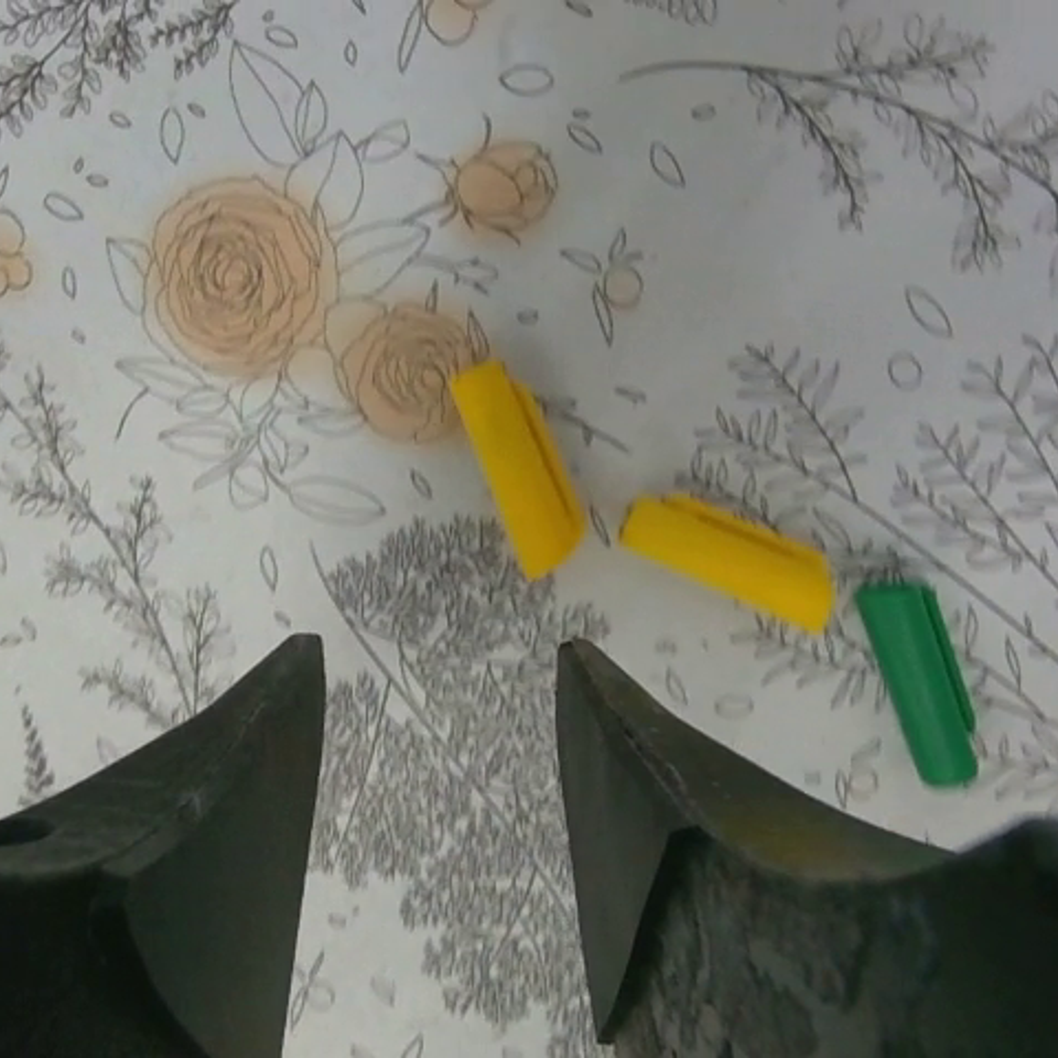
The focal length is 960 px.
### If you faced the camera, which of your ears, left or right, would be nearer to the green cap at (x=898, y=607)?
left

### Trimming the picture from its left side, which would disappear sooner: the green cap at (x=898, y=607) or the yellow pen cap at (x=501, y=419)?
the yellow pen cap

